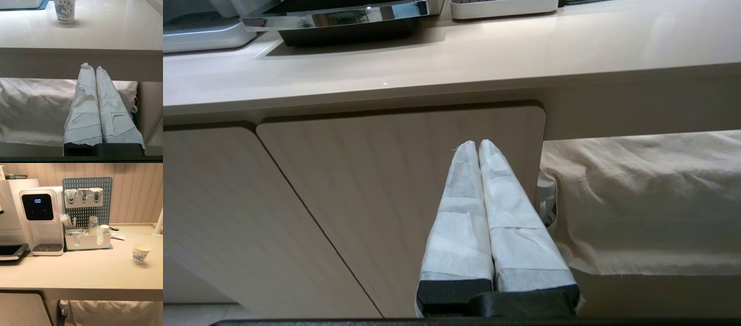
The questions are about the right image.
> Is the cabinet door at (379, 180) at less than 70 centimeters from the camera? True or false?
True.
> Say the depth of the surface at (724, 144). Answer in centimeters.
65.6 centimeters.
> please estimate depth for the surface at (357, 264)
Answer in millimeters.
674 millimeters.
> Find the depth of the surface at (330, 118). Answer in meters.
0.397 meters.
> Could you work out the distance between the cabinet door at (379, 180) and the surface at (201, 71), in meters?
0.341 meters.
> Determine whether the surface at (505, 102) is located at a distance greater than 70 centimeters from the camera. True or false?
False.
